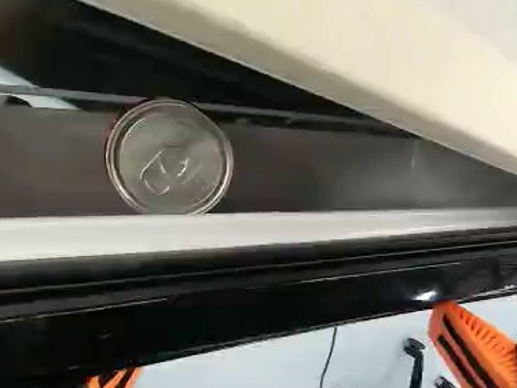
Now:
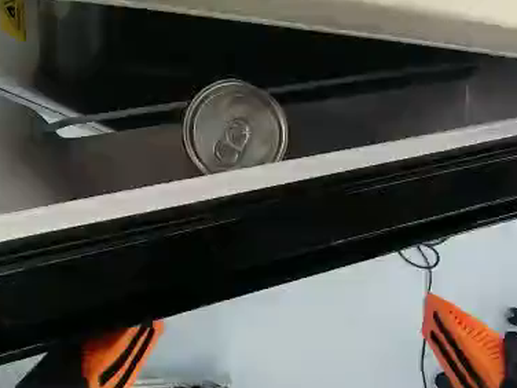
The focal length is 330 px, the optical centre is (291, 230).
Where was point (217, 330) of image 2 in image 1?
hidden
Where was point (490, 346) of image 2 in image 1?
moved
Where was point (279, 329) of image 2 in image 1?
hidden
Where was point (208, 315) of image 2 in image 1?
hidden
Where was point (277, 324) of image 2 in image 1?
hidden
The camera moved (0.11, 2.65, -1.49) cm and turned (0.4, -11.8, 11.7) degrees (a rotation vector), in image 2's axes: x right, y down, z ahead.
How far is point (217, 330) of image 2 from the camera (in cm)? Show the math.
Match in image 1: hidden, so can't triangulate
Depth by eye ≈ 94.1 cm
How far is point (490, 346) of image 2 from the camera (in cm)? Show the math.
Match in image 1: it moved, so can't triangulate
Depth by eye ≈ 13.3 cm
